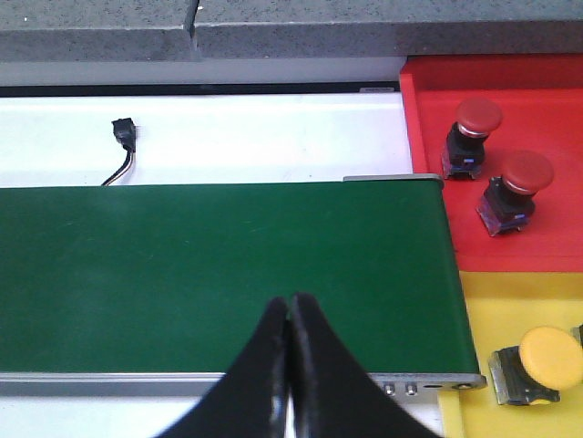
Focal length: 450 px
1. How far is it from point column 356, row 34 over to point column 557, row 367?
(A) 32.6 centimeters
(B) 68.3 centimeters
A
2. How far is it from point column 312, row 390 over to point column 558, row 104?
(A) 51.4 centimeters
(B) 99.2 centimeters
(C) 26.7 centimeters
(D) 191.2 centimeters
A
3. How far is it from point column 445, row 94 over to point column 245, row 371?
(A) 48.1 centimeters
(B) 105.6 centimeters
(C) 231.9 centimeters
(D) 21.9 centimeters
A
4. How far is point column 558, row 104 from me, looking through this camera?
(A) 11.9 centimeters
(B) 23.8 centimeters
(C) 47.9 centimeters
C
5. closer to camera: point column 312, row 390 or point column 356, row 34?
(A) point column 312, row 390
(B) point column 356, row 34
A
